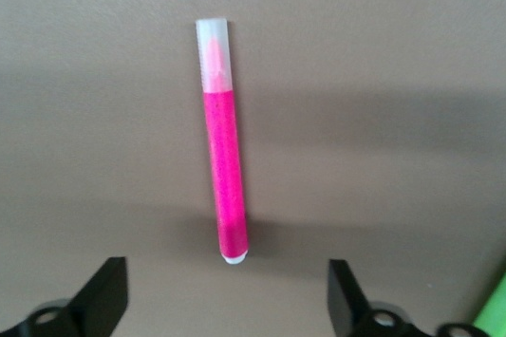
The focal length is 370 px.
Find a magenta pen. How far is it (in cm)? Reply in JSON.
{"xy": [212, 30], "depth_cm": 18.4}
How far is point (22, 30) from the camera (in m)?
0.199
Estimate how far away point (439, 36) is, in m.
0.179
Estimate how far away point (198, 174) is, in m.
0.210
